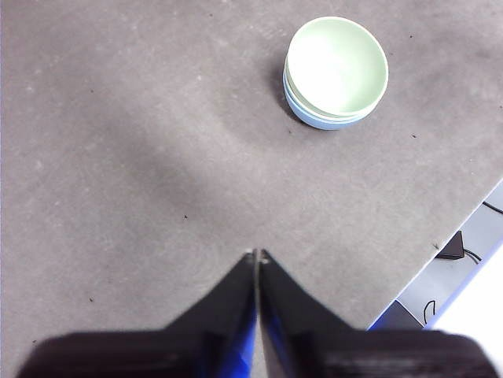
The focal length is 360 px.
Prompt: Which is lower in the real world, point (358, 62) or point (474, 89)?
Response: Point (474, 89)

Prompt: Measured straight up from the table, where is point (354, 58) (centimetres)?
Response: 4.7 cm

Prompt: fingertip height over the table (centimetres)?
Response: 32.4 cm

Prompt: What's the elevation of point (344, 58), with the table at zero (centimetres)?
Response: 3.8 cm

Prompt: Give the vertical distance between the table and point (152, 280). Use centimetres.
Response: 0.0 cm

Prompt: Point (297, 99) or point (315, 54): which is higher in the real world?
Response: Point (297, 99)

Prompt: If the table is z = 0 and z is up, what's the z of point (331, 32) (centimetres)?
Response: 5.3 cm

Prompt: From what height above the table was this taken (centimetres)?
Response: 45.7 cm

